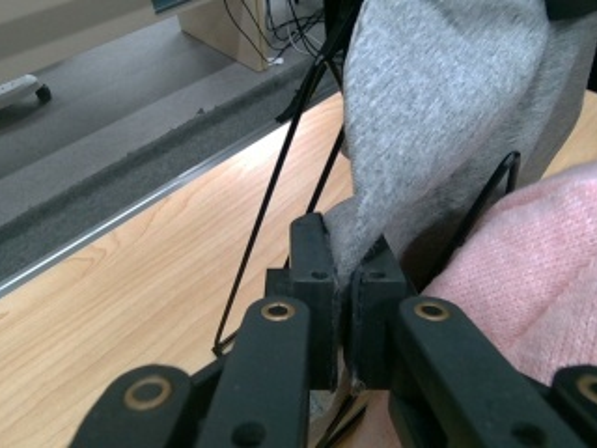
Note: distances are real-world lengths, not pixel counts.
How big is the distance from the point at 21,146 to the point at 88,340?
54.53 inches

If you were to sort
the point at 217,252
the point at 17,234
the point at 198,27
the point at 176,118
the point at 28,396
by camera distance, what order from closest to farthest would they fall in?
the point at 28,396
the point at 217,252
the point at 17,234
the point at 176,118
the point at 198,27

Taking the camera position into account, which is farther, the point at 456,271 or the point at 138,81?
the point at 138,81

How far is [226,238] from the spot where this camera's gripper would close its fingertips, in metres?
0.236

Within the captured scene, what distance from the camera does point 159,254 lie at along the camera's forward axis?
32.9 centimetres

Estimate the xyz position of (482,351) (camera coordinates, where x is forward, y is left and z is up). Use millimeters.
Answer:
(61, -28, -19)

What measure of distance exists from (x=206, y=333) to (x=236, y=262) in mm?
63

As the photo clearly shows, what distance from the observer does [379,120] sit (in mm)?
94

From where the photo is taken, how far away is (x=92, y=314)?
295 mm

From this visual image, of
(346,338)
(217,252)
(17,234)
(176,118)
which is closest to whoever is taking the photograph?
(346,338)

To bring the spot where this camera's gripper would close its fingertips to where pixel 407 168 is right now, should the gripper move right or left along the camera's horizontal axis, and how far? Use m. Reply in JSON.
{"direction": "right", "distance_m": 0.018}

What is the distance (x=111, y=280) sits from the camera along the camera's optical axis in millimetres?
314

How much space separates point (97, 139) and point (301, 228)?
1.460 metres

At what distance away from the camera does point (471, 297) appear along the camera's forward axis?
100 millimetres

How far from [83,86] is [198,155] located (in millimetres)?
684

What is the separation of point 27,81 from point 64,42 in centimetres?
50.9

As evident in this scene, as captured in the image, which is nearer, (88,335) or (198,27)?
(88,335)

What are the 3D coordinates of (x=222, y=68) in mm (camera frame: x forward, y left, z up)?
(1656, 313, 644)

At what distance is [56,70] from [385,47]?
198.1 cm

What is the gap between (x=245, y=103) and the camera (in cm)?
148.7

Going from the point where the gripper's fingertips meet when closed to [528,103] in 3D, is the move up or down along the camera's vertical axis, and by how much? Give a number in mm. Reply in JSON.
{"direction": "up", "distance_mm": 49}

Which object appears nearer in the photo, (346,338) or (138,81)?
(346,338)

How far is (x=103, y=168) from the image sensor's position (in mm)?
1271

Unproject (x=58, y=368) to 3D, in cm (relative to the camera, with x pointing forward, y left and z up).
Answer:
(27.0, 16.4, -9.9)

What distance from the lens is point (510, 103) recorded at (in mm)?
118

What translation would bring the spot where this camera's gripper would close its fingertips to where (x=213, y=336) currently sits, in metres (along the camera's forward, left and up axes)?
(0.169, 0.068, -0.073)

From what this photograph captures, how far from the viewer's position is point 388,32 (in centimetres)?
9.7
